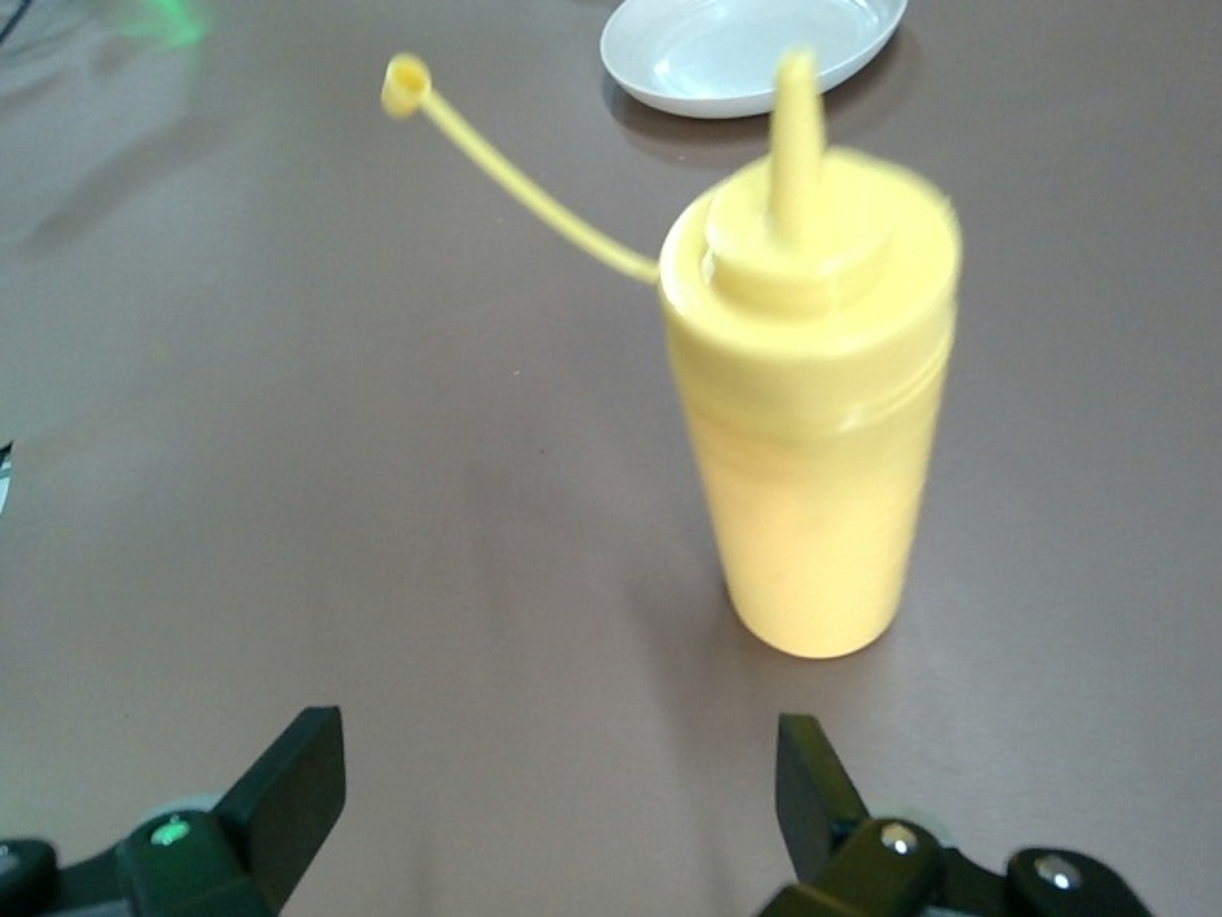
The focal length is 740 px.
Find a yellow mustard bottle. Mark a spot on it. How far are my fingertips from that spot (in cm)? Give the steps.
Where the fingertips would meet: pixel (567, 731), depth ≈ 16.4 cm
Yellow mustard bottle: pixel (808, 281), depth ≈ 13.4 cm
Forward = object depth - fingertip depth = 13.4 - 16.4 = -3.0 cm
Right of the fingertips ≈ 4.6 cm
Down from the fingertips ≈ -9.2 cm
Straight-line distance = √(forward² + right² + down²) = √((-3.0)² + 4.6² + (-9.2)²) = 10.7 cm
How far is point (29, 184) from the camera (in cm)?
64.2
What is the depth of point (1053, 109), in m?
0.396
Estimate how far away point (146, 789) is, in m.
0.298
